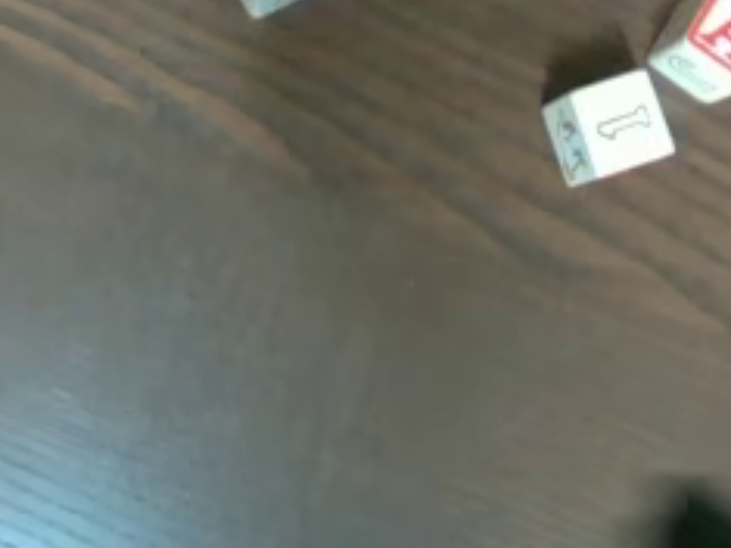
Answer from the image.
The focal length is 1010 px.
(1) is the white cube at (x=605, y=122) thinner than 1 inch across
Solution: no
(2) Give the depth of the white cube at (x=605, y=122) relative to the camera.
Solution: 33.5 centimeters
